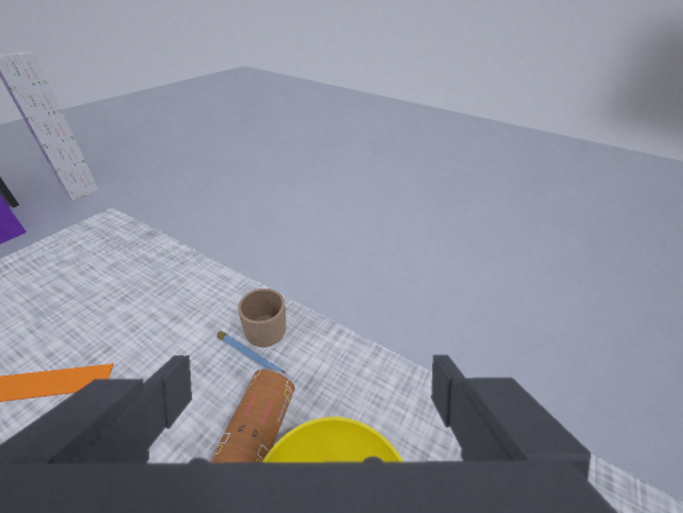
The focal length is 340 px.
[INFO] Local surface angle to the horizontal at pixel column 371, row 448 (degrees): 64°
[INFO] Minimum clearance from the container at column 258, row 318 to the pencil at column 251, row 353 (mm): 9 mm
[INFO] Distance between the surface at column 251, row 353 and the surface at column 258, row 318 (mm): 66 mm
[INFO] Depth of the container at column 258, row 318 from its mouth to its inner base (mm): 54 mm
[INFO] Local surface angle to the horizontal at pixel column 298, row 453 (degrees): 60°
